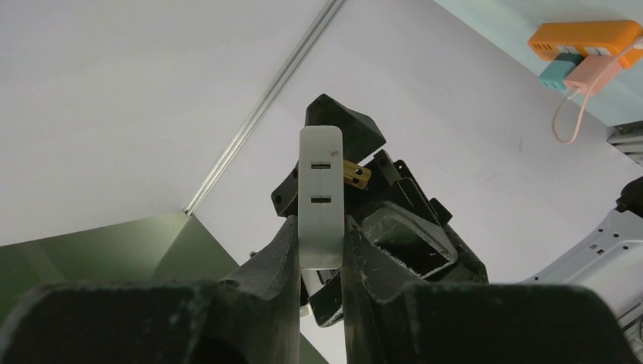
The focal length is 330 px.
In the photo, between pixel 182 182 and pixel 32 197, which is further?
pixel 182 182

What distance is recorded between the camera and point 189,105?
0.790 meters

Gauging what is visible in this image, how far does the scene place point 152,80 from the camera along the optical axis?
66.0 centimetres

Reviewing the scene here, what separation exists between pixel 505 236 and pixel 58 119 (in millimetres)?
977

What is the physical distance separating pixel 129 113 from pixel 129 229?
3.607ft

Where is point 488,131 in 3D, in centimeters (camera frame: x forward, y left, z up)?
(79.8, -40.5, 12.7)

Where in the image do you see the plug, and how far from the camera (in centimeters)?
[321, 197], 12.1 centimeters

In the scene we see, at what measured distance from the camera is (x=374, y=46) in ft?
2.892

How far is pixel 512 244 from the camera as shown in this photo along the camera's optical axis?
793mm

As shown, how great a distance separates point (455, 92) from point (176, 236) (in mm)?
1278

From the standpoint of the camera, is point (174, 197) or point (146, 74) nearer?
point (146, 74)

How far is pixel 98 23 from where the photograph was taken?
506 millimetres

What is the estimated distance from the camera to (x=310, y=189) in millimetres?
121

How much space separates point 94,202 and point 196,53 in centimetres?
44.9

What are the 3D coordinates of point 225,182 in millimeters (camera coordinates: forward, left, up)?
(1085, 328, 3)

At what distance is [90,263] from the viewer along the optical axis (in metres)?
1.671

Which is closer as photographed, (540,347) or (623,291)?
(540,347)

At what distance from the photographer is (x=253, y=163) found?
104.0 cm
